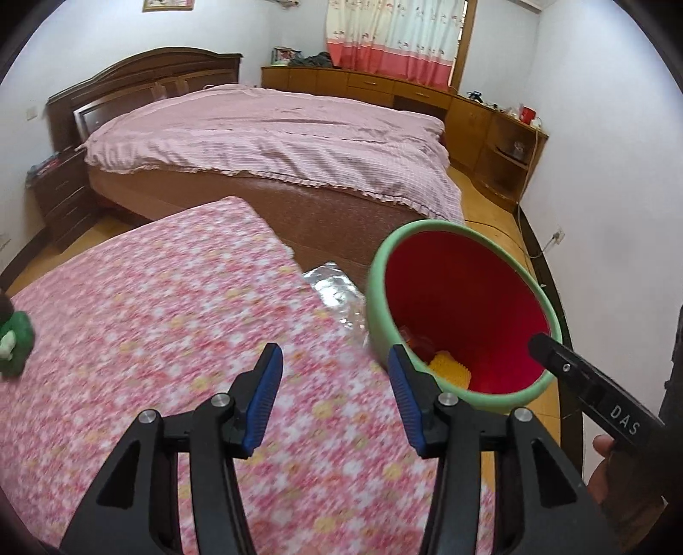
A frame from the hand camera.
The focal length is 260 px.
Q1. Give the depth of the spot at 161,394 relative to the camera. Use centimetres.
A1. About 15.7 cm.

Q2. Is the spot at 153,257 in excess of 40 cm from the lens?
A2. no

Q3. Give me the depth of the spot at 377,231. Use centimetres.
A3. The depth is 65.9 cm.

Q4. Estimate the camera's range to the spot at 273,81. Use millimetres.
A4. 2457 mm.

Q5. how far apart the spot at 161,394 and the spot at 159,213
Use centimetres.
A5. approx 104.1 cm

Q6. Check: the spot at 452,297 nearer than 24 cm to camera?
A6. no

